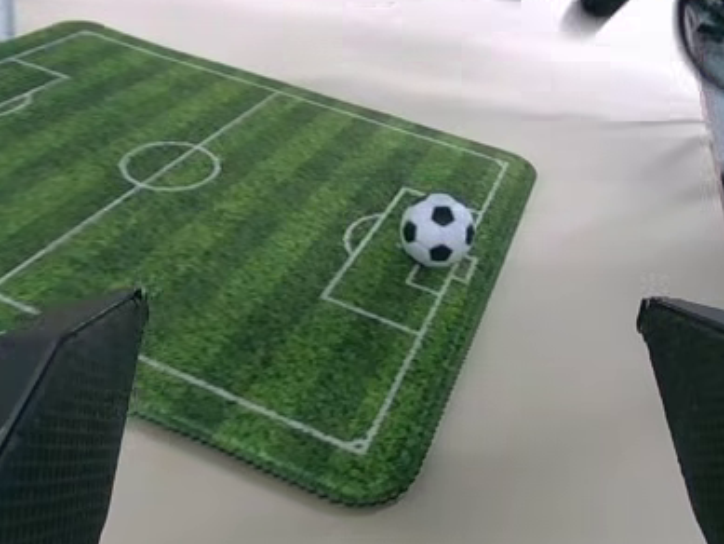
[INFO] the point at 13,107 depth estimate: 0.27 m
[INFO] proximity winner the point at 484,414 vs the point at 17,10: The point at 484,414
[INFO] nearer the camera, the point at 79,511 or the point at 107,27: The point at 79,511
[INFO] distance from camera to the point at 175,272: 0.20 m
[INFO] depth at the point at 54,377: 0.07 m
